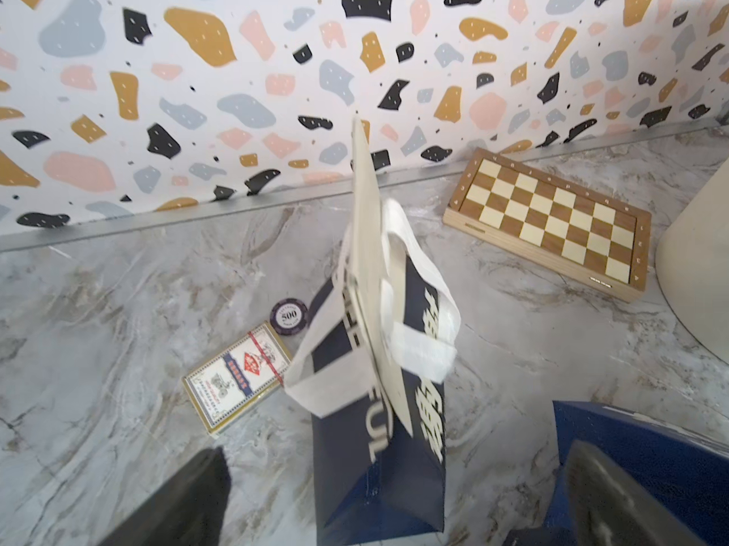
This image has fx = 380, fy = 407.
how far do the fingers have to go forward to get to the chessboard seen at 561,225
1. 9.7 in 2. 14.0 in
2. 14.0 in
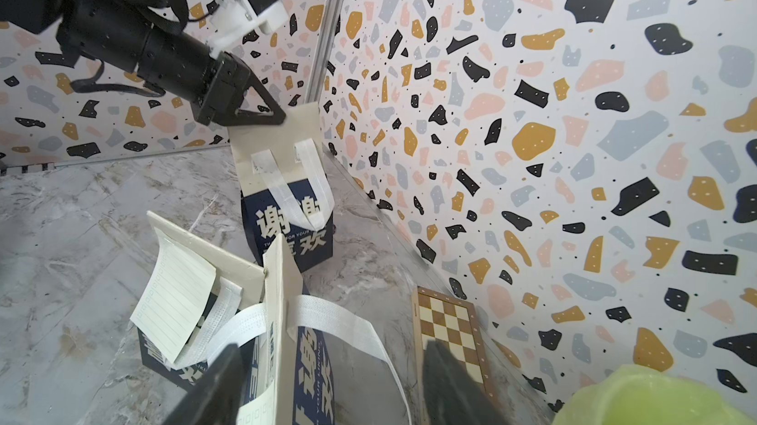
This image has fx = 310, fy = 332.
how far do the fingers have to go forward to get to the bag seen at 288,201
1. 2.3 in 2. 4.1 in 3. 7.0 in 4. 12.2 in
4. 12.2 in
